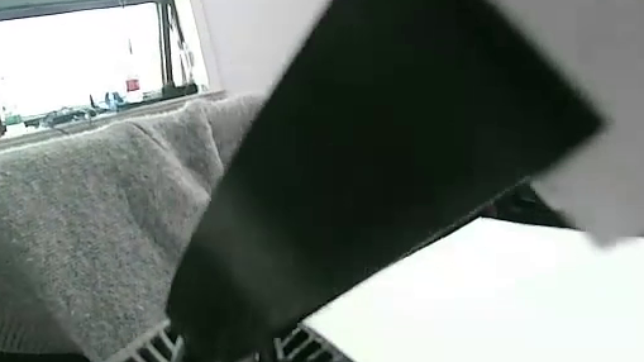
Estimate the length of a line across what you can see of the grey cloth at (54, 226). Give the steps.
True size ≈ 14.2 cm
Endpoints: (37, 145), (81, 350)
Apparent size = √((81 − 37)² + (350 − 145)²) = 210 px
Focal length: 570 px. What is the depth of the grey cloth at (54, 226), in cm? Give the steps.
Distance = focal length × true size ÷ apparent size = 570 × 14.2 ÷ 210 = 38.5 cm
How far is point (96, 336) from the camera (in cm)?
38.7
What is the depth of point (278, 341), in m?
0.115
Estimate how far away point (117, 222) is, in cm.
39.6
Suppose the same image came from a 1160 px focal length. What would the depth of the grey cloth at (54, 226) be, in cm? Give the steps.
Distance = focal length × true size ÷ apparent size = 1160 × 14.2 ÷ 210 = 78.4 cm
